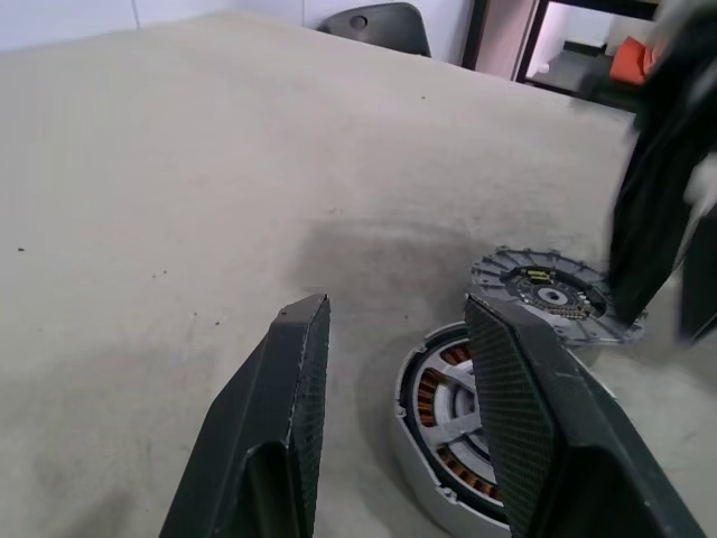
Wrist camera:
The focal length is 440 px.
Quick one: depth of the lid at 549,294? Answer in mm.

approximately 230 millimetres

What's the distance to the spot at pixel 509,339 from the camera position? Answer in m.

approximately 0.077 metres

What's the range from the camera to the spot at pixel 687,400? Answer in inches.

approximately 8.5 inches

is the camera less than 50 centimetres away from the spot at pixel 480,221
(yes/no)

yes

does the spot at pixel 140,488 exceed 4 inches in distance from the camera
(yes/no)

yes

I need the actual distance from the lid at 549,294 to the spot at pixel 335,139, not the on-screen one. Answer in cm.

approximately 26.7 centimetres

